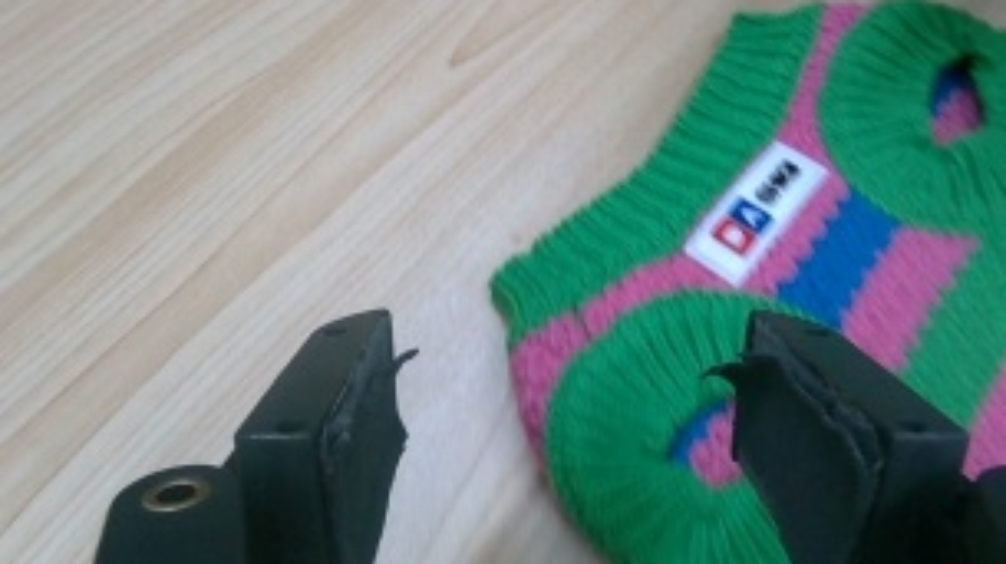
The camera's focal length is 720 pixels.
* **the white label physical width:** 14 millimetres
